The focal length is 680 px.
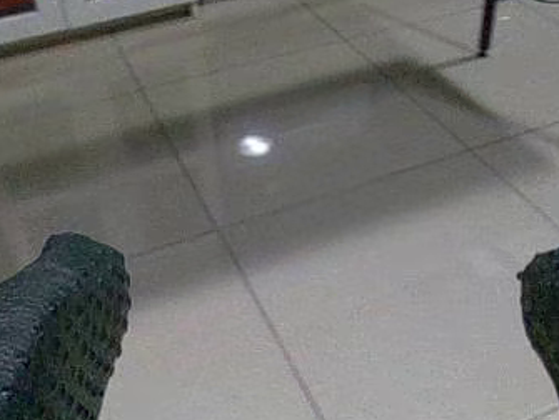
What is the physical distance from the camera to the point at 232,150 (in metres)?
1.330

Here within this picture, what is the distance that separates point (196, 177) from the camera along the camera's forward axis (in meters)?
1.279

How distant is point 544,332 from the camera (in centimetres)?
9.7

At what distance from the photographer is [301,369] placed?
0.959 m

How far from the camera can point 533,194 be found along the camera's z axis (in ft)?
3.899

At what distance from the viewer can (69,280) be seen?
0.267 feet

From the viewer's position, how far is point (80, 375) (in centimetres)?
8.2

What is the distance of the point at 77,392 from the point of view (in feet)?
0.266

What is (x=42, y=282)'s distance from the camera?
8.0 cm
